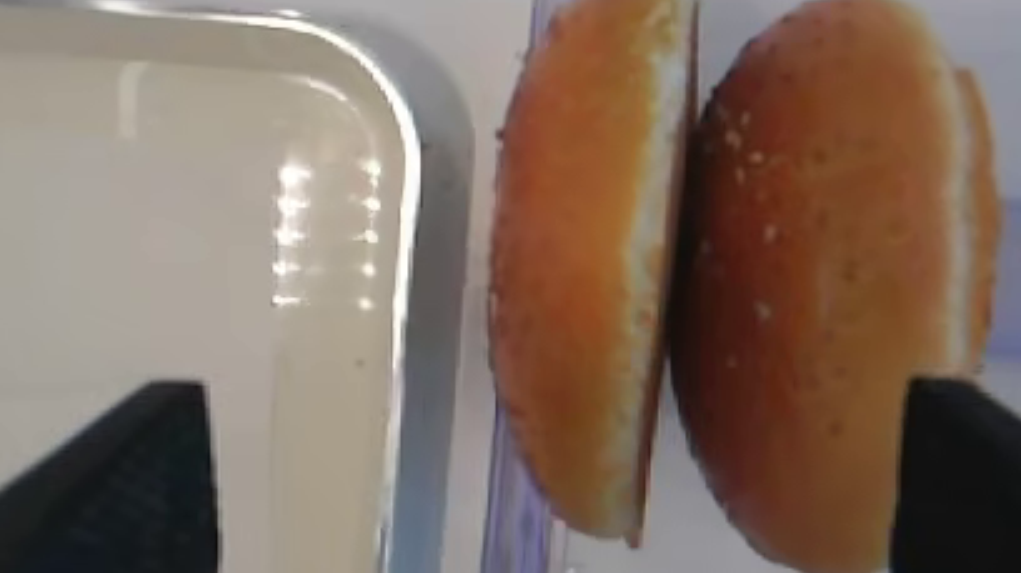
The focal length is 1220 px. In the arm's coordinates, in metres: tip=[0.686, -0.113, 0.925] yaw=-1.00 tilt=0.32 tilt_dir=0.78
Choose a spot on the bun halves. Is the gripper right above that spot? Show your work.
Bun halves: pixel (761, 271)
Where the gripper would land: (573, 373)
Gap right in the picture: about 0.026 m
Gap up in the picture: about 0.013 m
Picture right, in the arm's axes = (cos(yaw), sin(yaw)) = (cos(-1.00), sin(-1.00)) = (0.540, -0.841)
Picture up, in the arm's axes = (-sin(yaw), cos(yaw)) = (0.841, 0.540)
Move = gap right * picture right + gap up * picture up = 0.026 * (0.540, -0.841) + 0.013 * (0.841, 0.540) = (0.025, -0.015) m
Goal = tip + move = (0.686, -0.113) + (0.025, -0.015) = (0.711, -0.128) m
Length of the move = sqrt(0.025^2 + (-0.015)^2) = 0.029 m
Lined up (within 0.02 m)? 0.029 >= 0.02, so no
